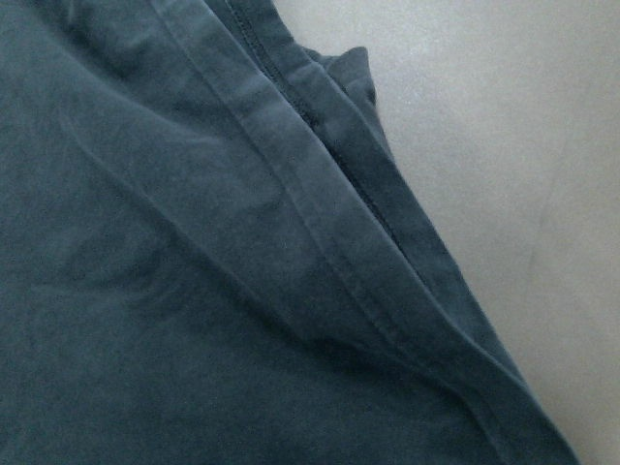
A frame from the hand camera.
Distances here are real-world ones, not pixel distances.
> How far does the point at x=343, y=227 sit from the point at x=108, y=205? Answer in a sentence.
The Euclidean distance from the point at x=108, y=205 to the point at x=343, y=227 measures 12.0 centimeters.
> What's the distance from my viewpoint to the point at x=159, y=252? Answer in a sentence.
The point at x=159, y=252 appears at a camera distance of 19.5 centimeters.
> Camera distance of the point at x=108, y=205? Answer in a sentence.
The point at x=108, y=205 has a depth from the camera of 21.0 centimeters.
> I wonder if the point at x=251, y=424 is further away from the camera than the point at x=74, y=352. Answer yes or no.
no
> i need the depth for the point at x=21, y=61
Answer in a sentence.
The estimated depth of the point at x=21, y=61 from the camera is 23.4 centimeters.
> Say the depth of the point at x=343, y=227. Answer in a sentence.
The point at x=343, y=227 appears at a camera distance of 15.6 centimeters.
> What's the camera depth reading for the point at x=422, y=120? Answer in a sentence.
From the lens, the point at x=422, y=120 is about 19.1 centimeters away.
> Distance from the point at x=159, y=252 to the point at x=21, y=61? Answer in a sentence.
distance from the point at x=21, y=61 to the point at x=159, y=252 is roughly 13.6 centimeters
